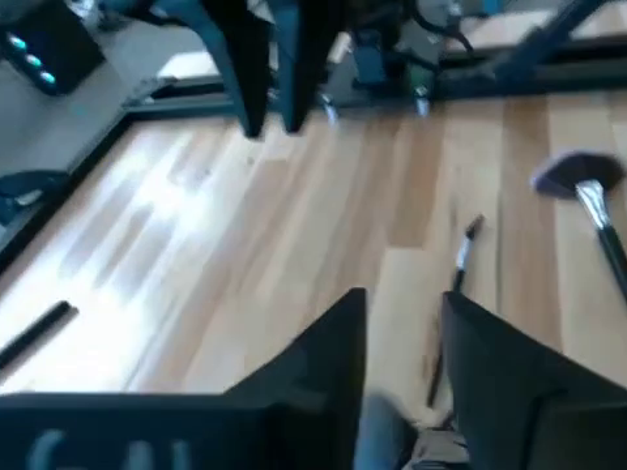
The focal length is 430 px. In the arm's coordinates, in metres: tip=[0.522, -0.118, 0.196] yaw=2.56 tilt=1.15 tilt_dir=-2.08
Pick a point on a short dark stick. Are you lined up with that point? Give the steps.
Short dark stick: at (30, 334)
Going straight down, the gripper lands: below the picture
Offset right in the picture ~ -0.346 m
Offset up in the picture ~ 0.139 m
Picture right, in the arm's axes = (cos(yaw), sin(yaw)) = (cos(2.56), sin(2.56)) = (-0.836, 0.549)
Picture up, in the arm's axes = (-sin(yaw), cos(yaw)) = (-0.549, -0.836)
Move = offset right * picture right + offset up * picture up = -0.346 * (-0.836, 0.549) + 0.139 * (-0.549, -0.836) = (0.213, -0.306) m
New position = tip + move = (0.522, -0.118) + (0.213, -0.306) = (0.735, -0.424) m
Length of the move = sqrt(0.213**2 + (-0.306)**2) = 0.373 m
Lined up (within 0.02 m)? 0.373 >= 0.02, so no
